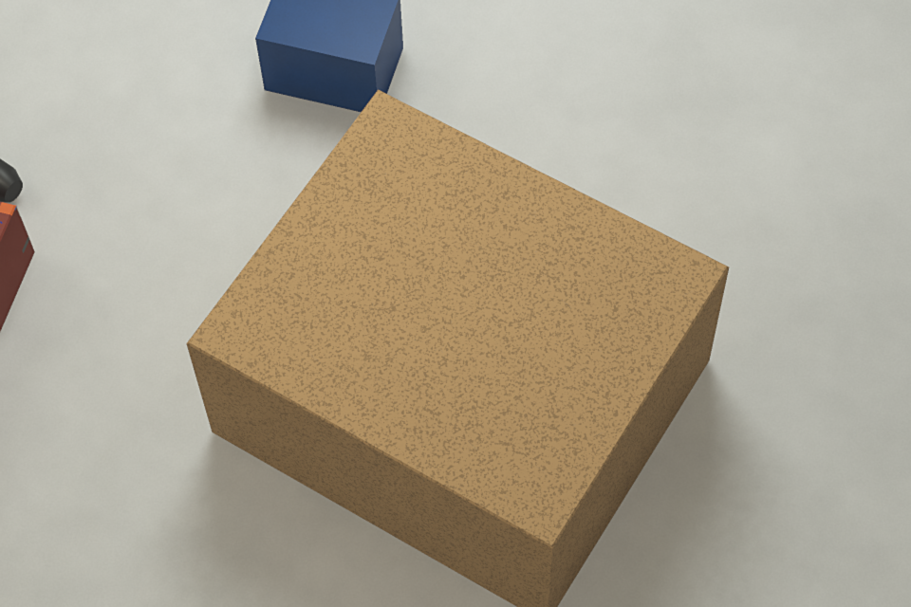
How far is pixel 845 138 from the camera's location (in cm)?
97.3

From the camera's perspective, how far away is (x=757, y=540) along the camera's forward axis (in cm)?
87.5

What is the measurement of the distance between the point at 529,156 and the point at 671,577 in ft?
0.731

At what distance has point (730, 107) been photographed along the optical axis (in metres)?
0.982

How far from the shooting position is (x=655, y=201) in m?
0.957

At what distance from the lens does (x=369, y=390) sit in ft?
2.671

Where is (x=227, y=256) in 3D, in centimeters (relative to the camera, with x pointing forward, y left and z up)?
(94.7, 10.7, 2.2)

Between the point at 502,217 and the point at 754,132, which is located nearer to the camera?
the point at 502,217

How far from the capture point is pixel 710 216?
0.953m

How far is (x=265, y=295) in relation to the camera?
836mm

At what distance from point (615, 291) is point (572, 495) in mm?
93

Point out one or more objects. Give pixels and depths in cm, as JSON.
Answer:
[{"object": "box", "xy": [459, 350], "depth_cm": 82.2}]

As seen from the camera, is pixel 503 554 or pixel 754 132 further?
pixel 754 132

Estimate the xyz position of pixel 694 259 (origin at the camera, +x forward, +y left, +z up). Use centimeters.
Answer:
(84.1, -10.0, 1.8)

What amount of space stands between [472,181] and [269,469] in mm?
158

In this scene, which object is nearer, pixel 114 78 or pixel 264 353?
pixel 264 353

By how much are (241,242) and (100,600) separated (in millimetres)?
185

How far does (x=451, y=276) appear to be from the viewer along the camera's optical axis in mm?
838
